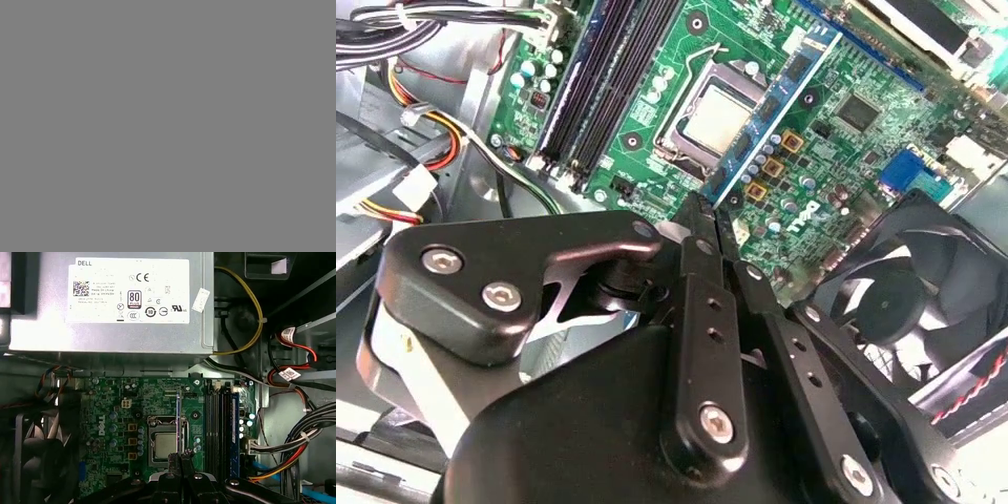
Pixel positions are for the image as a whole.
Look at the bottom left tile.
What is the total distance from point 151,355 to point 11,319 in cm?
9.1

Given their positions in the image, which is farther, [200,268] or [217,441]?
[217,441]

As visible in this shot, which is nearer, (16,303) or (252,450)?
(16,303)

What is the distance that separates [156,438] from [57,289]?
19.6cm

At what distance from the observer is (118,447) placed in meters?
0.269

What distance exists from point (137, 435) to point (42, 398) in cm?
12.1

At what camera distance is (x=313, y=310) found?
0.197 metres

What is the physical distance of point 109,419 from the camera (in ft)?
0.887

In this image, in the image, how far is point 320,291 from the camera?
0.188m

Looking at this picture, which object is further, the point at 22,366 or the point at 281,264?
the point at 22,366

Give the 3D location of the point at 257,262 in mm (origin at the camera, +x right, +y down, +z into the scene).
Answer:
(62, -82, 143)

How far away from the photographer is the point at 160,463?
265 mm

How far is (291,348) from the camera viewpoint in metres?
0.287

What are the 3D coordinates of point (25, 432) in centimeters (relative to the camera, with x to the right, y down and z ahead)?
(-8.9, 3.2, 12.9)

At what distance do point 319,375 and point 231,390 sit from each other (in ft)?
0.323

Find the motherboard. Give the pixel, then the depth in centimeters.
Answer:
[113, 409], 27.1 centimeters

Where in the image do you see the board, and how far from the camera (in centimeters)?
(115, 425), 27.0 centimeters

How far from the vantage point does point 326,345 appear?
0.279 meters

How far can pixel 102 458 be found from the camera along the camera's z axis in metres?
0.268
